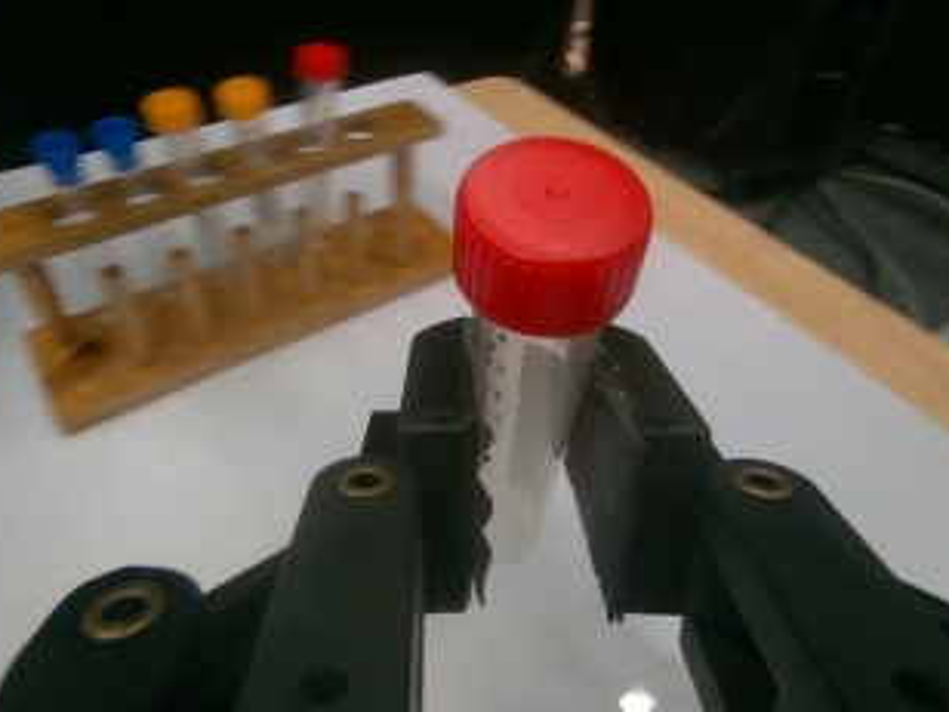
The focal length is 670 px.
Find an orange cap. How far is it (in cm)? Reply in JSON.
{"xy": [171, 106], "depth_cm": 29.6}
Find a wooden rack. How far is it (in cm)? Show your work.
Pixel: (124, 349)
Endpoints: (201, 182), (251, 360)
Size in pixels = sqrt((251 - 201)**2 + (360 - 182)**2) = 185 px
Real size ~ 9.3 cm
Depth = focal length * real size / size in pixels = 670 * 9.3 / 185 = 33.7 cm
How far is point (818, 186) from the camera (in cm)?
173.4
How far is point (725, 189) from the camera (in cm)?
155.9
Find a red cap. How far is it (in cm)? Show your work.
Pixel: (553, 201)
Endpoints: (454, 237), (648, 237)
Size in pixels = 648 - 454 = 194 px
Real size ~ 1.7 cm
Depth = focal length * real size / size in pixels = 670 * 1.7 / 194 = 5.9 cm
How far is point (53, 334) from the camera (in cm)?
33.1
